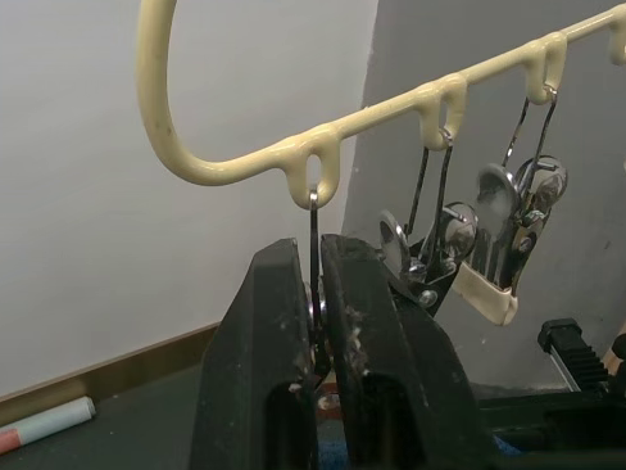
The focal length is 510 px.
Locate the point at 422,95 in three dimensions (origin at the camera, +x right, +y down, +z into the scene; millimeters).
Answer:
(31, -40, 146)

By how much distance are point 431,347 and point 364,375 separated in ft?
0.037

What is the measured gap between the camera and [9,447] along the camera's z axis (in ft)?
2.821

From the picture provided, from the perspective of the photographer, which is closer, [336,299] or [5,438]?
[336,299]

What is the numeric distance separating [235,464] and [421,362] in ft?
0.090

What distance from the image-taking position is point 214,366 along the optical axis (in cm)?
7.0

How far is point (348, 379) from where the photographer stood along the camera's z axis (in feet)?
0.226

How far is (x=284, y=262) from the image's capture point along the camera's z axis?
0.092 m

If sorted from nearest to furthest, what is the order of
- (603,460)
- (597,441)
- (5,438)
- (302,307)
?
(603,460) < (302,307) < (597,441) < (5,438)

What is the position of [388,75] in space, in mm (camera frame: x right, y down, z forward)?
(136, -291, 921)

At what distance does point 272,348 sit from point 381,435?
0.018 m

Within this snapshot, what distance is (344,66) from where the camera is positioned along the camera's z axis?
3.069 feet

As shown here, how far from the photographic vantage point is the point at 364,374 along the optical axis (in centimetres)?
6.6

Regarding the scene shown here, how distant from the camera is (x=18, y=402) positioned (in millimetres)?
876

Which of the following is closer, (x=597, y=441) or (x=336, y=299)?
(x=336, y=299)

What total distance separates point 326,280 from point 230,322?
19 mm

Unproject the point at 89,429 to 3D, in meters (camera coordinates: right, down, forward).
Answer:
(-0.421, 0.366, 0.921)

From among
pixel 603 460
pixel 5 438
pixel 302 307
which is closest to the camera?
pixel 603 460

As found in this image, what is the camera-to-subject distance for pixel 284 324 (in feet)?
0.239

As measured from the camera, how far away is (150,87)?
0.092 meters

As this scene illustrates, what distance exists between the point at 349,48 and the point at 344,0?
0.277ft

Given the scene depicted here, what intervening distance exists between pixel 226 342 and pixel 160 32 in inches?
2.24

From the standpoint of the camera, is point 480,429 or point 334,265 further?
point 334,265
